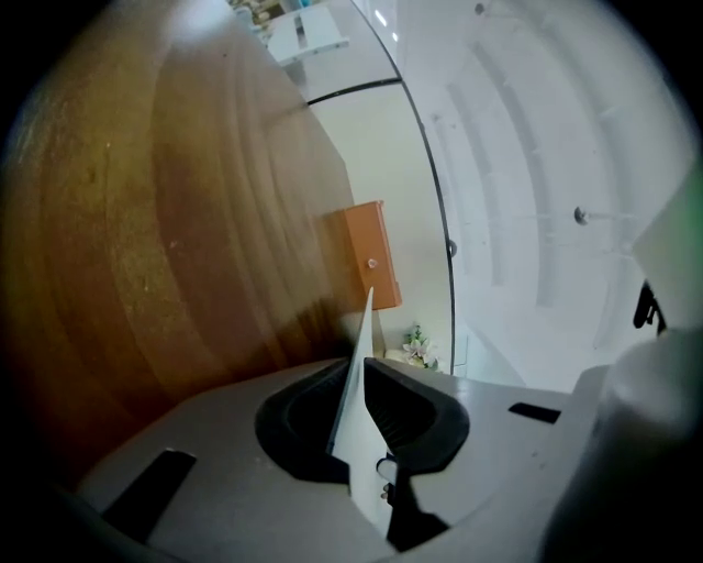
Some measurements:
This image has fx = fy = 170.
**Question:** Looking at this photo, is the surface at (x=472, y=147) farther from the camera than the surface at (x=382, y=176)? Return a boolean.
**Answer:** True

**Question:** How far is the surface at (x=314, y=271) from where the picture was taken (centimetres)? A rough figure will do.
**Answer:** Approximately 15 cm.

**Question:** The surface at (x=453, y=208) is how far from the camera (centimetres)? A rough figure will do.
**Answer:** Approximately 426 cm.

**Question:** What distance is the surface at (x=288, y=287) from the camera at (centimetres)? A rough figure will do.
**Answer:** Close to 11 cm.

